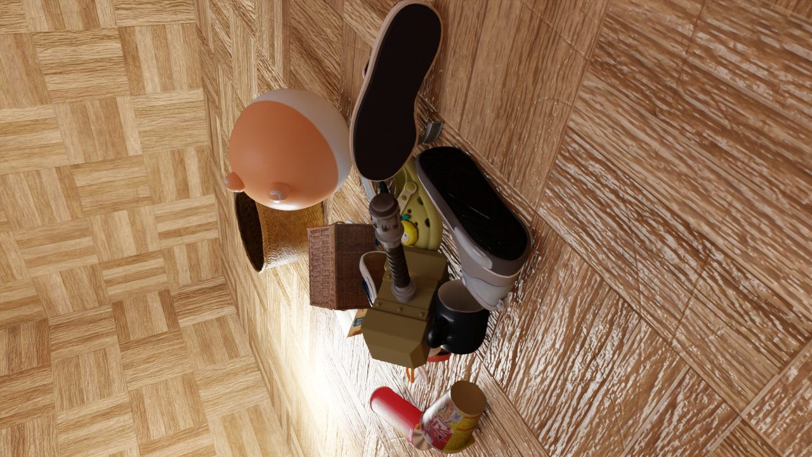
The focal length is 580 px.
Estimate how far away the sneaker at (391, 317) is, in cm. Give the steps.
Opposite edges: (404, 246), (404, 367)
True size across the line of sight ≈ 23.2 cm
Size in the image = 367 − 246 = 121 px
Distance from the camera = focal length × true size ÷ size in the image = 580 × 23.2 ÷ 121 = 111.2 cm
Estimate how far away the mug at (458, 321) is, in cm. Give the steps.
Opposite edges: (461, 280), (444, 350)
True size across the line of sight ≈ 11.4 cm
Size in the image = √((461 − 444)² + (350 − 280)²) = 72 px
Distance from the camera = focal length × true size ÷ size in the image = 580 × 11.4 ÷ 72 = 91.8 cm
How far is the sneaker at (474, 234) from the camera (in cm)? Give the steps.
Opposite edges: (434, 146), (500, 308)
True size across the line of sight ≈ 26.5 cm
Size in the image = √((500 − 434)² + (308 − 146)²) = 175 px
Distance from the camera = focal length × true size ÷ size in the image = 580 × 26.5 ÷ 175 = 87.8 cm
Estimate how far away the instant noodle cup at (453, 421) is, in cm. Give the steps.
Opposite edges: (428, 444), (484, 393)
True size across the line of sight ≈ 13.4 cm
Size in the image = √((484 − 428)² + (444 − 393)²) = 76 px
Distance from the camera = focal length × true size ÷ size in the image = 580 × 13.4 ÷ 76 = 102.3 cm
